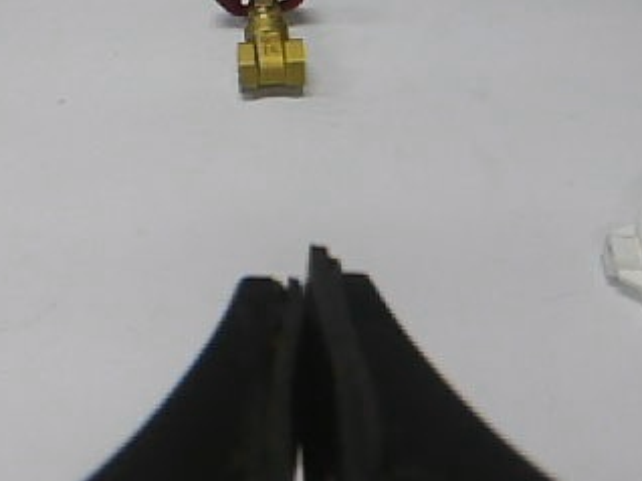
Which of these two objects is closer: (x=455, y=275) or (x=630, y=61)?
(x=455, y=275)

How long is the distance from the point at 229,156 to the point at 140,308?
0.306 feet

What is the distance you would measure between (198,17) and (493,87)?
0.166 m

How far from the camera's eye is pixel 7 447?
375mm

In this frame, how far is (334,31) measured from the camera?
53.4 centimetres

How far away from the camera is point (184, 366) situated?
1.309 ft

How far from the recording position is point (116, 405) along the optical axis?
0.387 meters

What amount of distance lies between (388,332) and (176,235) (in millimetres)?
343

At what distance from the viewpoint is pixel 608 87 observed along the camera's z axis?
508mm

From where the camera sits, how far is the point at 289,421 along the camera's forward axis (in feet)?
0.302

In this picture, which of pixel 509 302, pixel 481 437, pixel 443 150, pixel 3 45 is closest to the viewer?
pixel 481 437

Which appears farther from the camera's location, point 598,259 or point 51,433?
point 598,259

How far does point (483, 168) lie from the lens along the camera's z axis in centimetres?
47.1

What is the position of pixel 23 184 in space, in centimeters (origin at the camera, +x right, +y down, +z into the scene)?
(-13.8, -2.6, 45.6)

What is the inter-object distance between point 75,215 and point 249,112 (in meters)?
0.102

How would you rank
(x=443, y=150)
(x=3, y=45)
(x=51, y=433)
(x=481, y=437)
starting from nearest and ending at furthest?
(x=481, y=437)
(x=51, y=433)
(x=443, y=150)
(x=3, y=45)

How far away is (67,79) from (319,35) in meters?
0.137

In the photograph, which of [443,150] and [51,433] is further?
[443,150]

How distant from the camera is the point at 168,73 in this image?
1.669 feet

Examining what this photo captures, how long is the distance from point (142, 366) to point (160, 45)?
19.8cm

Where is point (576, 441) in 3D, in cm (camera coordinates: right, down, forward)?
(9.4, 7.3, 38.4)

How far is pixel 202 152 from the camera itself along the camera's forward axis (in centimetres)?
47.3

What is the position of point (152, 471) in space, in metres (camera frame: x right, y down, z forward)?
(-0.013, 0.017, 0.078)
